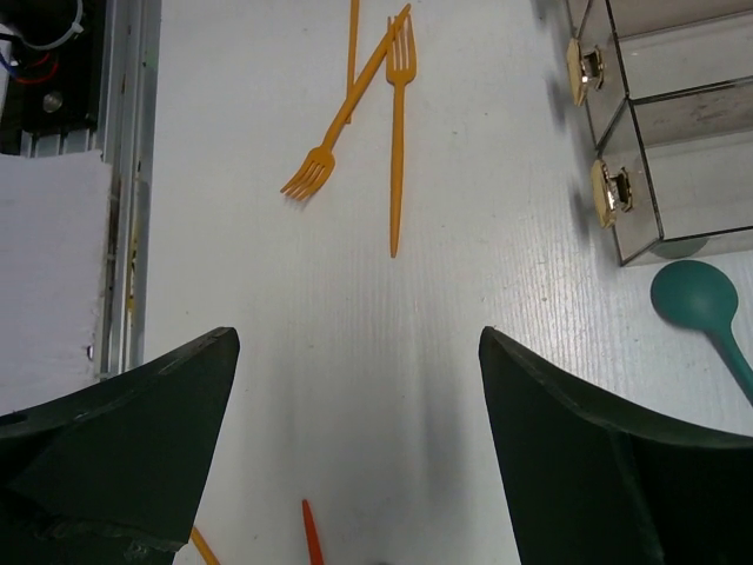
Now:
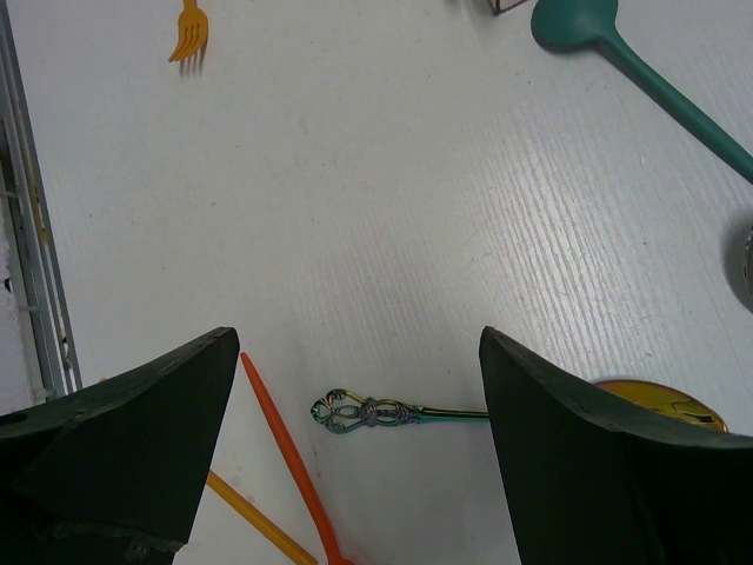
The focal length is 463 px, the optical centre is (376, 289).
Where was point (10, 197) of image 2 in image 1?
[109, 259]
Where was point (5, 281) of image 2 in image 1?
[87, 348]
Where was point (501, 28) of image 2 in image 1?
[623, 279]
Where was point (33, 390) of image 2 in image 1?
hidden
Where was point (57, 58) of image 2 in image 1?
[191, 144]
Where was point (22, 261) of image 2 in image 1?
[104, 324]
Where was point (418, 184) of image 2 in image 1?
hidden
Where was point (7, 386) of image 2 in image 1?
hidden
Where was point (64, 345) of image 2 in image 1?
hidden
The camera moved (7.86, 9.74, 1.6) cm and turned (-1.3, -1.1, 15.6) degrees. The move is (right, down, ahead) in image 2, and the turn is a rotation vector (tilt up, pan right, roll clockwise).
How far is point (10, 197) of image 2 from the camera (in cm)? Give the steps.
Same point in image 1: (109, 259)
Lens distortion: small
Without the rotation = (109, 259) rotated by (1.3, 1.1, -15.6) degrees = (121, 320)
Disparity in y = 320 - 197 = 123 px
Pixels from centre = 320 - 289 = 31 px
Depth = (focal length * move down - pixels from centre * move ahead) / disparity = (463 * 9.74 - 31 * 1.6) / 123 = (4509.62 - 49.6) / 123 = 4460.02 / 123 = 36.3 cm
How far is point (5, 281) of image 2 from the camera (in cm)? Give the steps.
Same point in image 1: (87, 348)
Lens distortion: small
Without the rotation = (87, 348) rotated by (1.3, 1.1, -15.6) degrees = (125, 410)
Disparity in y = 410 - 281 = 129 px
Pixels from centre = 410 - 289 = 121 px
Depth = (focal length * move down - pixels from centre * move ahead) / disparity = (463 * 9.74 - 121 * 1.6) / 129 = (4509.62 - 193.6) / 129 = 4316.02 / 129 = 33.5 cm
